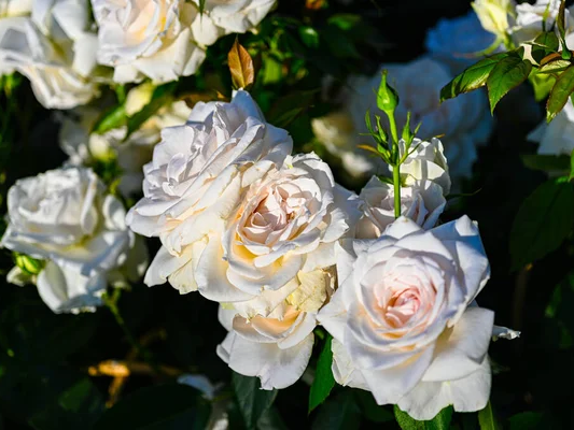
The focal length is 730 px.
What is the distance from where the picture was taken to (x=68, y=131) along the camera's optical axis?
1.05m

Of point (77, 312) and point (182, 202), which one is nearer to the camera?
point (182, 202)

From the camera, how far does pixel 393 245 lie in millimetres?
472

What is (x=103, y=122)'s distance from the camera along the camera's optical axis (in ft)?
3.01

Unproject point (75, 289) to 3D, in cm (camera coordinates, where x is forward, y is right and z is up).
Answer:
(83, -24, -8)

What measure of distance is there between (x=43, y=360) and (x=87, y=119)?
1.12ft

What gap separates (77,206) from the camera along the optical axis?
33.3 inches

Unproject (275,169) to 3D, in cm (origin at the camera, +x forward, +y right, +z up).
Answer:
(55, -1, 3)

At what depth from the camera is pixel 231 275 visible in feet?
1.72

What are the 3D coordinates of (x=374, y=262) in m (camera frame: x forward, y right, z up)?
(0.48, 0.06, -0.03)

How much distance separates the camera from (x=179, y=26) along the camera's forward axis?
703 millimetres

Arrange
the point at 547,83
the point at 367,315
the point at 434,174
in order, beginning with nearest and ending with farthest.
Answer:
1. the point at 367,315
2. the point at 434,174
3. the point at 547,83

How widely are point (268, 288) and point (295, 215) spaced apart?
0.20 feet

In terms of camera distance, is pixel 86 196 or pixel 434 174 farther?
pixel 86 196

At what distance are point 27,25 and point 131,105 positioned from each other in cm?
15

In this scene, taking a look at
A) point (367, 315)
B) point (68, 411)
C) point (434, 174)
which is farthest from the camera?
point (68, 411)

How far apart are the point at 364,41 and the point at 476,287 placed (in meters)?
0.62

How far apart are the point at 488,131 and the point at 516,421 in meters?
0.45

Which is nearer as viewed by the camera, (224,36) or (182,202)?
(182,202)

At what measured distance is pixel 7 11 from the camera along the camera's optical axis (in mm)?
881

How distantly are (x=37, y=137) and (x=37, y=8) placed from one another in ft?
1.41

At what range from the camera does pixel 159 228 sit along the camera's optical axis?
1.84 feet

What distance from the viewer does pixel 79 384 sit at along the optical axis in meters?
0.91
